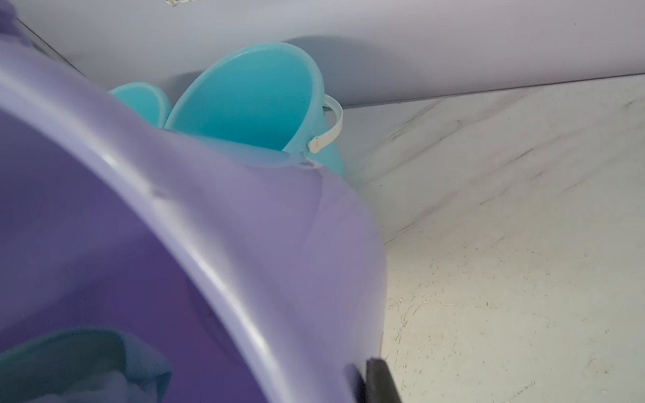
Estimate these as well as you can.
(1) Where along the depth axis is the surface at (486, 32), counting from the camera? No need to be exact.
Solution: 44 cm.
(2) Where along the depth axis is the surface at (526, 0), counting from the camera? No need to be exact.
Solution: 40 cm.
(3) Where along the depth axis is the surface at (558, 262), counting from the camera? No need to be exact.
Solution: 37 cm.
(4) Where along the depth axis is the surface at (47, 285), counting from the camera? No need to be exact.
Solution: 16 cm.
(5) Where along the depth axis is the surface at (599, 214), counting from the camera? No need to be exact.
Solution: 38 cm.
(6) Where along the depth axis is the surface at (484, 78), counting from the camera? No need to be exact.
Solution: 51 cm.
